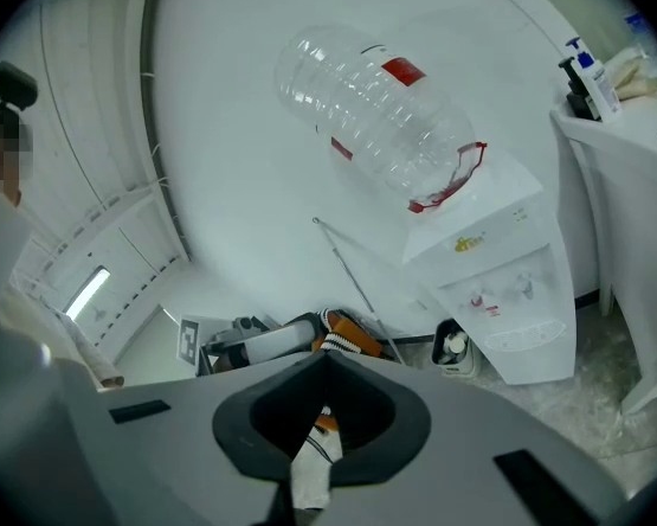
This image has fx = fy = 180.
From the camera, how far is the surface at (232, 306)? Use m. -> Approximately 2.956 m.
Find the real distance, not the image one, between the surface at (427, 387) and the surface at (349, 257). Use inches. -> roughly 33.1 in
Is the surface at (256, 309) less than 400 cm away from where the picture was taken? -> Yep.
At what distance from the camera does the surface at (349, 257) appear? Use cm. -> That's 89.6 cm.
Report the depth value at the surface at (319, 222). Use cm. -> Around 83.0 cm.
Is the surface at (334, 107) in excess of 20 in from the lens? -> Nope.
